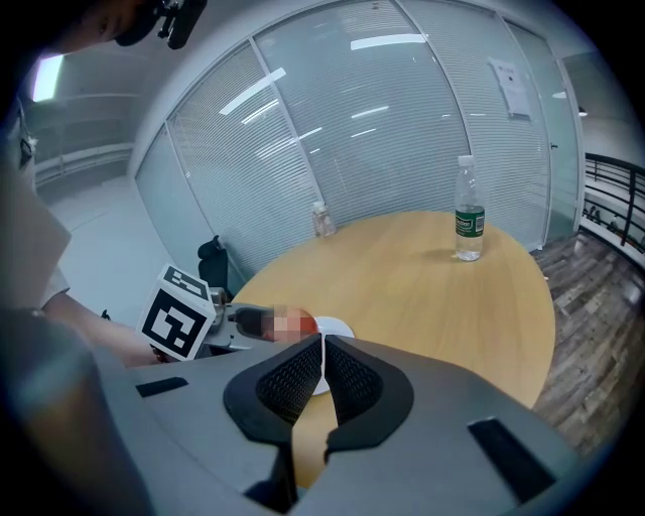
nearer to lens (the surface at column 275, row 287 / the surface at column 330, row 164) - the surface at column 275, row 287
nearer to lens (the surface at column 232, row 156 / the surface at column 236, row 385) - the surface at column 236, row 385
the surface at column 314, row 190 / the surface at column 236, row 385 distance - 1.017m
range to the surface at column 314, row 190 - 0.935m
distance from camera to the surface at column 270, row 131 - 0.782m
